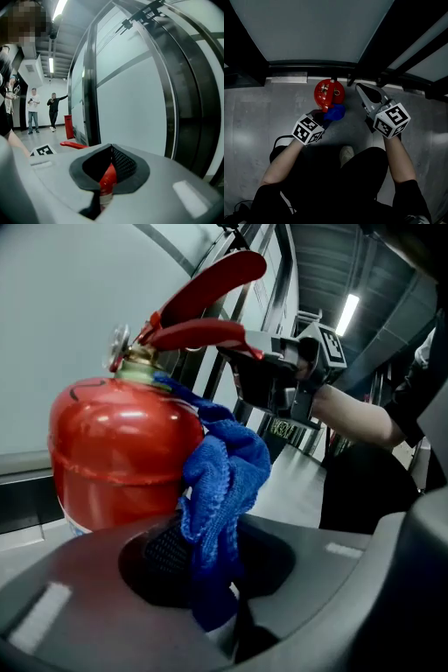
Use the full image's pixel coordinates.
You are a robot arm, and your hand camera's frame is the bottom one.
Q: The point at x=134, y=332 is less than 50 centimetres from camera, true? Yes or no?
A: Yes.
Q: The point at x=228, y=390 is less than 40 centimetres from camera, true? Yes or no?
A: No.
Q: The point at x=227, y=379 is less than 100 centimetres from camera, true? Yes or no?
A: Yes.
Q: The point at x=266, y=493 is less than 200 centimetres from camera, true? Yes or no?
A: Yes.
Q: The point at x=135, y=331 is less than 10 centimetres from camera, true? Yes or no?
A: No.
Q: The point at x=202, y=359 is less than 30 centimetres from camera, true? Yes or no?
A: No.
